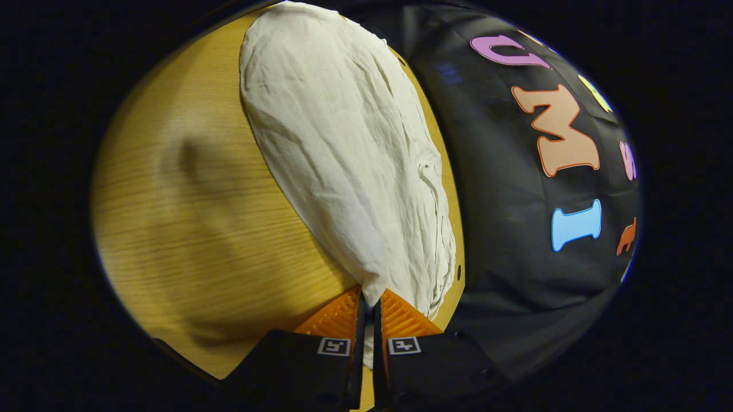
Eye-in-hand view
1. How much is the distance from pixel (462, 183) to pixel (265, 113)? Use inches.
Around 27.4in, point to point.
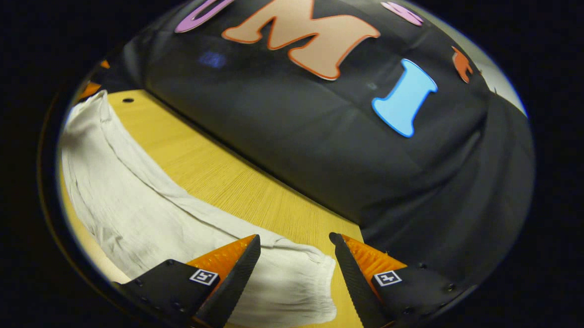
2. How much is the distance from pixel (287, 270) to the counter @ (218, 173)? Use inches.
Around 11.8in, point to point.
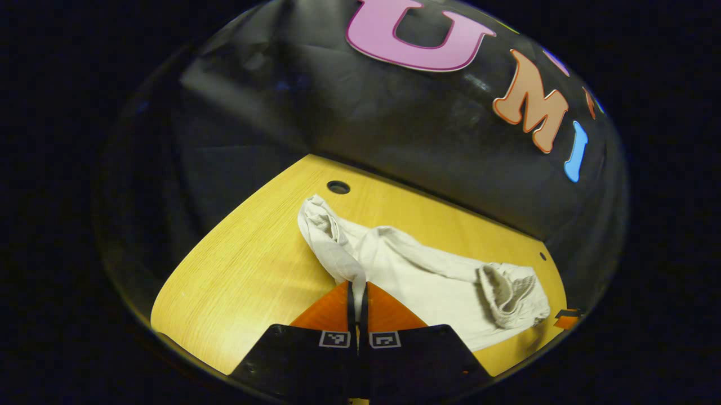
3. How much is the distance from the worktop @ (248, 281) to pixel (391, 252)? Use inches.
Around 8.0in, point to point.
